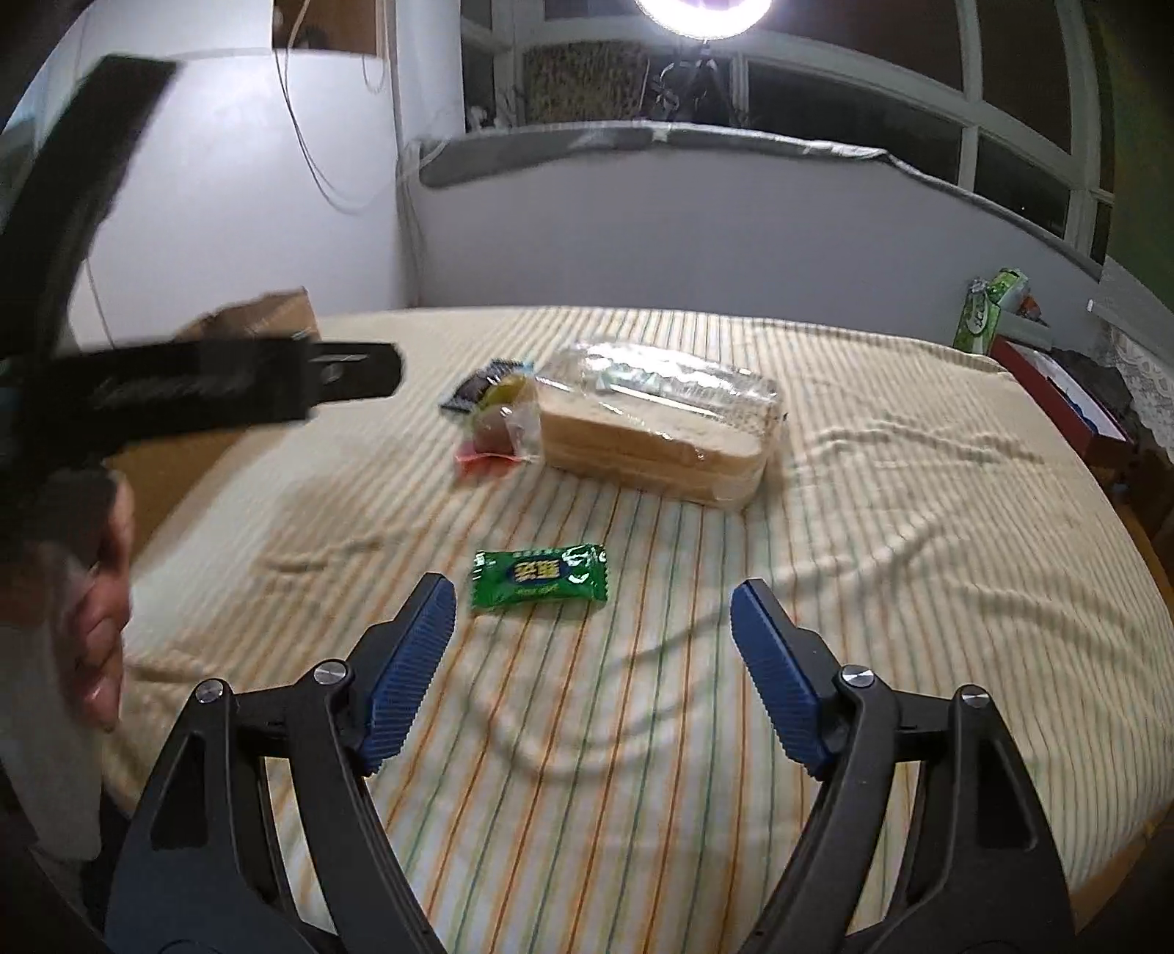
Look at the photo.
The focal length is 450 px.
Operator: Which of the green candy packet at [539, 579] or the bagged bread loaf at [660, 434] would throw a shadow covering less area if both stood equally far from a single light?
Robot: the green candy packet
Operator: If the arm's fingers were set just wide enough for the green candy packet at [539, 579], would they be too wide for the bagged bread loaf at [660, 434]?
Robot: no
